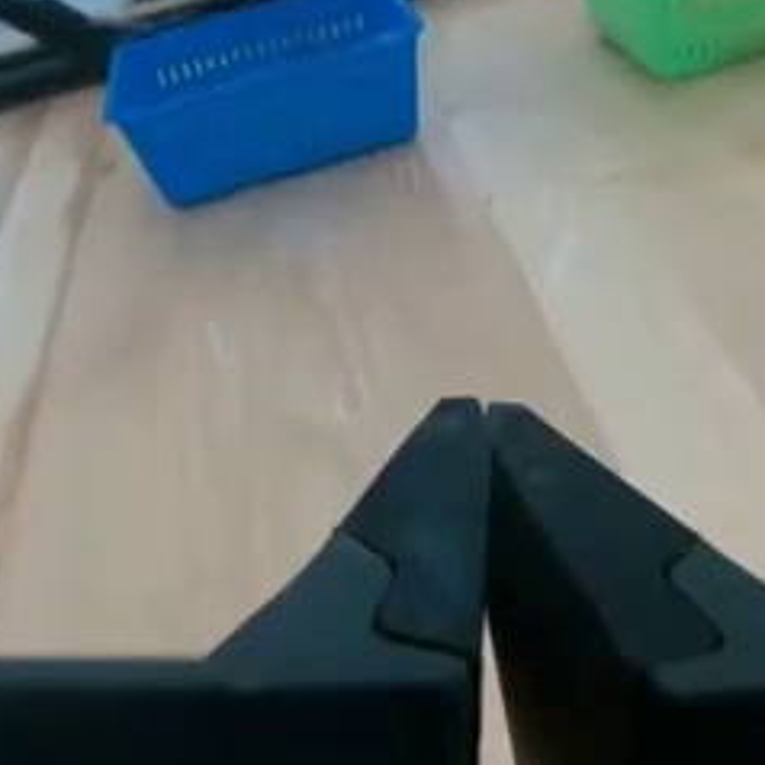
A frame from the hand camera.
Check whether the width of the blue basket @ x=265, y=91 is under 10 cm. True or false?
false

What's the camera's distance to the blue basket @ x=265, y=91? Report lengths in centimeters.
about 48.2 cm

